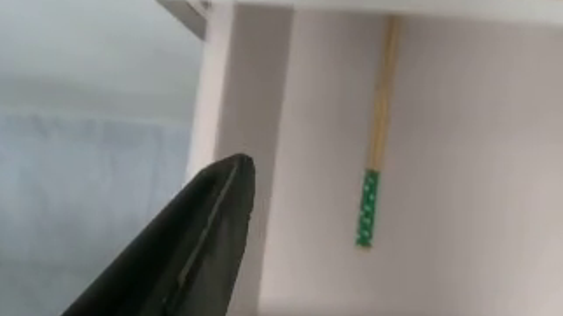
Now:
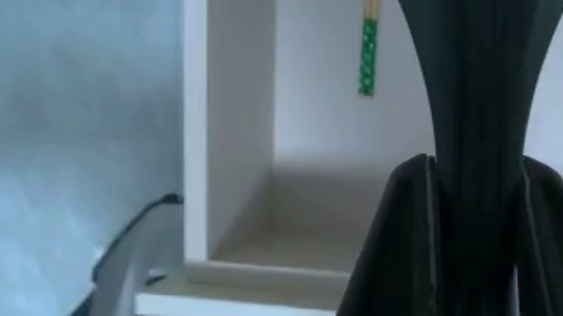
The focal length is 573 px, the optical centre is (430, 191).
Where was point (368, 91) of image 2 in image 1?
[366, 242]
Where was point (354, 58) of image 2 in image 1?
[353, 207]
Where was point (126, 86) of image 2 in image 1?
[94, 218]
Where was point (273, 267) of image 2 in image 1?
out of view
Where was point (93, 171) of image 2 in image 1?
[40, 308]
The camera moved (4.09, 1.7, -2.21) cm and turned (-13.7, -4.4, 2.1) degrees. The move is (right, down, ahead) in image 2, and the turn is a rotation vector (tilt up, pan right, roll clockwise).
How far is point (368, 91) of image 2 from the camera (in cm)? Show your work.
Same point in image 1: (366, 242)
Lens distortion: small
With the camera's turn undone = (366, 242) rotated by (13.7, 4.4, -2.1) degrees = (410, 106)
Disparity in x = 410 − 368 = 42 px
Pixels from centre = 410 − 430 = -20 px
Depth = (focal length × move right − pixels from centre × move ahead) ÷ disparity = (573 × 4.09 − (-20) × (-2.21)) ÷ 42 = (2343.57 − 44.2) ÷ 42 = 2299.37 ÷ 42 = 54.7 cm
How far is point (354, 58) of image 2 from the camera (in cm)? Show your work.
Same point in image 1: (353, 207)
Lens distortion: small
With the camera's turn undone = (353, 207) rotated by (13.7, 4.4, -2.1) degrees = (395, 71)
Disparity in x = 395 − 354 = 41 px
Pixels from centre = 395 − 430 = -35 px
Depth = (focal length × move right − pixels from centre × move ahead) ÷ disparity = (573 × 4.09 − (-35) × (-2.21)) ÷ 41 = (2343.57 − 77.35) ÷ 41 = 2266.22 ÷ 41 = 55.3 cm
